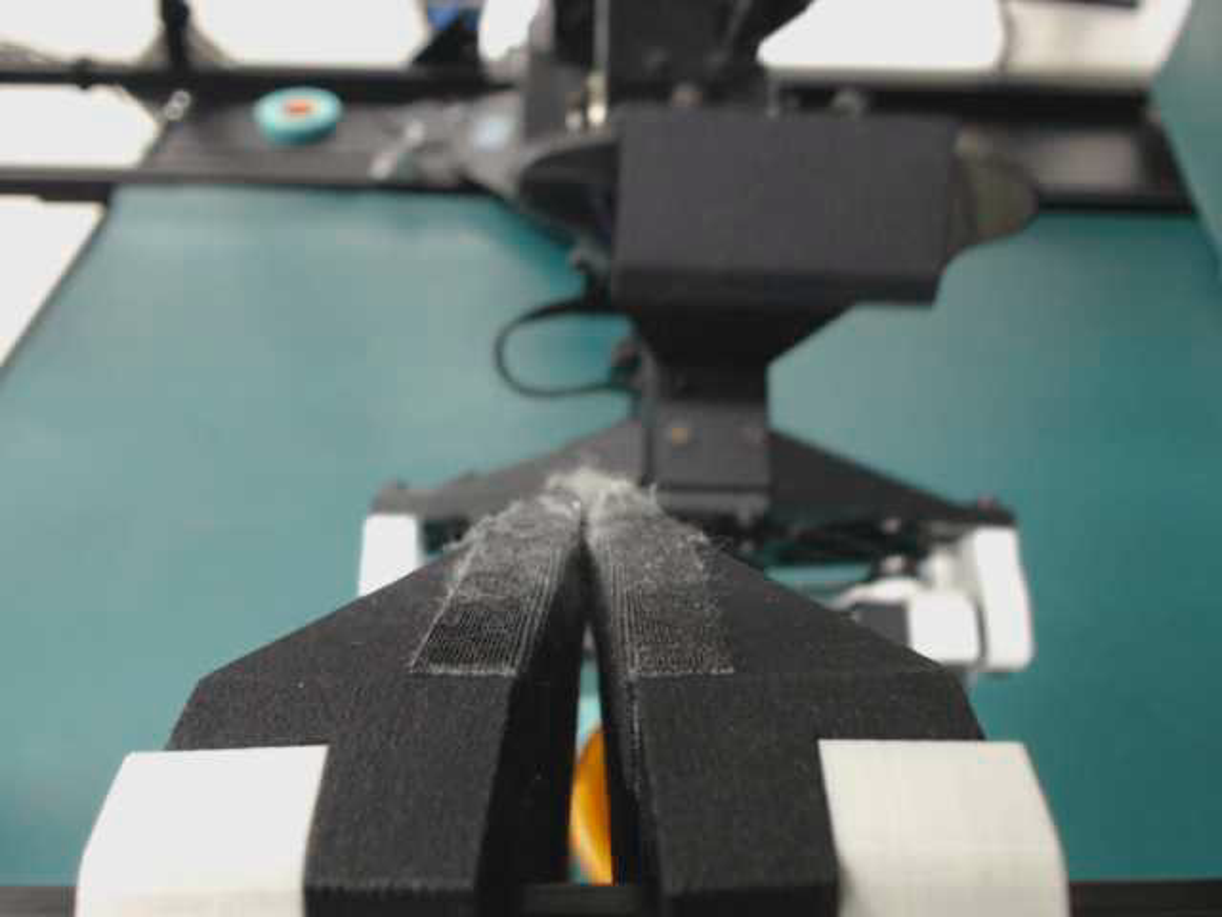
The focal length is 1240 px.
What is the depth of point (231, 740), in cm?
6.3
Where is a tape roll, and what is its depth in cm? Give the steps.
Pixel: (296, 115)
Edge pixels: (252, 116), (340, 116)
Span in the image = 340 - 252 = 88 px
Actual span ~ 6.0 cm
Distance from the camera = focal length * actual span / span in the image = 1240 * 6.0 / 88 = 84.5 cm
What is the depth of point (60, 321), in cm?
66.2
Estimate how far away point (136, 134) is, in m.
0.85
